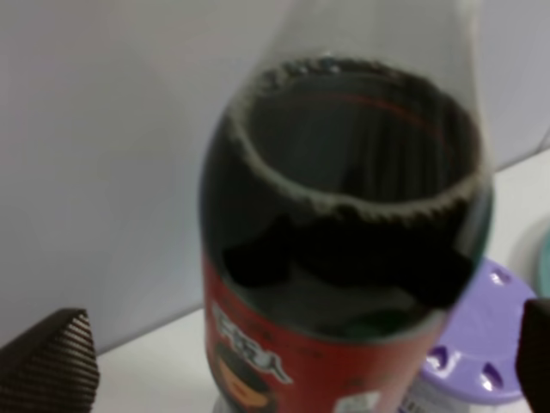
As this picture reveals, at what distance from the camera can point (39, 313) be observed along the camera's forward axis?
0.247 metres

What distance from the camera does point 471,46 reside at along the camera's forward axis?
11.64 inches

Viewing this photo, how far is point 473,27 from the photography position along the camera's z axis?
286 mm
